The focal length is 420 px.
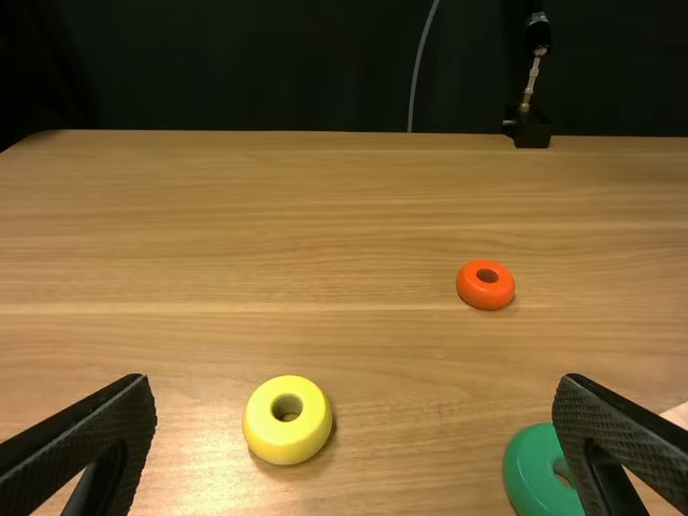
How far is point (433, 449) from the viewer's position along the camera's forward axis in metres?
0.23

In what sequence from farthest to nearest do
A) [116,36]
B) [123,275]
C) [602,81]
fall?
[602,81], [116,36], [123,275]

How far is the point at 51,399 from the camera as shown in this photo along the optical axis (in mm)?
249

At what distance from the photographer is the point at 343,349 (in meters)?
0.28

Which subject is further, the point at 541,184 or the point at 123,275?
the point at 541,184

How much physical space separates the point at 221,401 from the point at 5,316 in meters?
0.18

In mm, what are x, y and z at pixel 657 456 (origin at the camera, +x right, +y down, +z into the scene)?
(44, 29, 59)

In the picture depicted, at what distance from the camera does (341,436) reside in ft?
0.77

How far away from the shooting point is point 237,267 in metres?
0.35

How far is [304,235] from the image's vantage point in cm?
39.0

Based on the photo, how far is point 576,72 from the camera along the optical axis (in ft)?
2.13

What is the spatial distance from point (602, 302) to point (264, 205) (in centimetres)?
31.5

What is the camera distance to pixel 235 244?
378 mm

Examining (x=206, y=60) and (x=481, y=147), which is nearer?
(x=481, y=147)

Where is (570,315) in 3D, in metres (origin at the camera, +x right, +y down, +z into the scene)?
(0.168, 0.045, 0.316)

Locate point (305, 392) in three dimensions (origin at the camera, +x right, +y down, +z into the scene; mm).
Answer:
(-23, 76, 234)

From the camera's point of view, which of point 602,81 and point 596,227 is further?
point 602,81

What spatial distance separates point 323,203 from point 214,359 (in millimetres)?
211

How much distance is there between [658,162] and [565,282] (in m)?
0.33

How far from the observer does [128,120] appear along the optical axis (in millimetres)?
671

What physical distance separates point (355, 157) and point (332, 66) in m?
0.19

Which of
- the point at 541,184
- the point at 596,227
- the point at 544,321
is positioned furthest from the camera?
the point at 541,184
